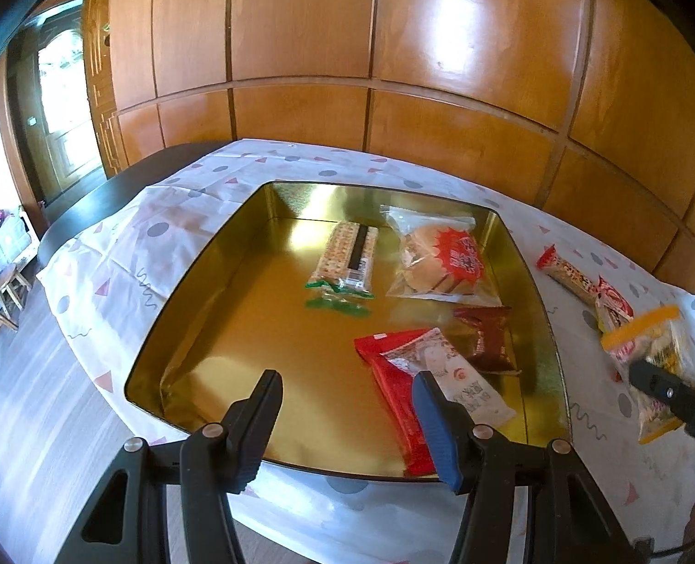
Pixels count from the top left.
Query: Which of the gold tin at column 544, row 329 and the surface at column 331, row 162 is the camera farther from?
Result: the surface at column 331, row 162
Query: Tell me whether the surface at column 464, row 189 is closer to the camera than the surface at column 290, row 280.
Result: no
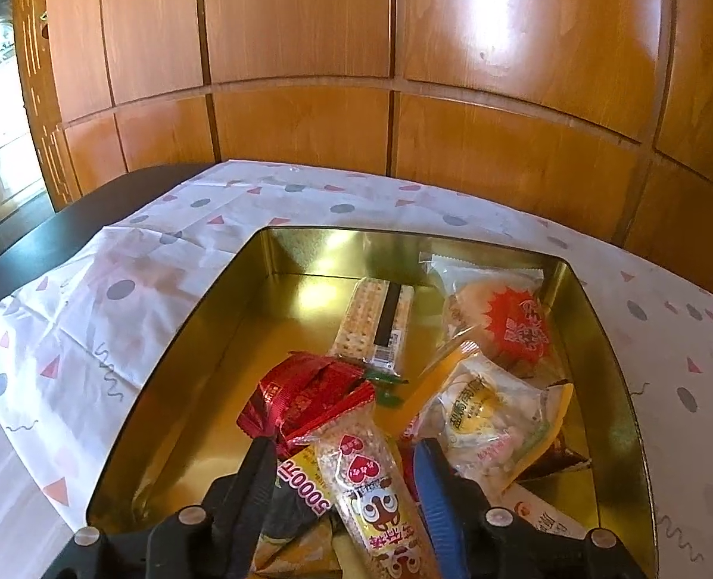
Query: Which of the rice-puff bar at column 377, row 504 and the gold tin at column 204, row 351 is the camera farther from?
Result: the gold tin
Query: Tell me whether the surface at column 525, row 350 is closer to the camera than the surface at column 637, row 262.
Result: yes
